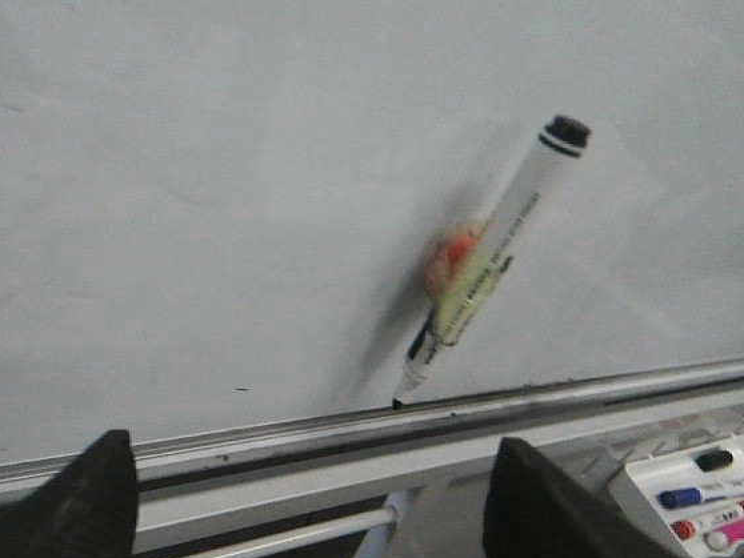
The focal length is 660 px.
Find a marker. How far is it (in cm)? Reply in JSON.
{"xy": [562, 143], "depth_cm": 21.5}
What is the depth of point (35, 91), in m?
0.158
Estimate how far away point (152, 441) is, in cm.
26.1
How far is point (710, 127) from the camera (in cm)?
27.2
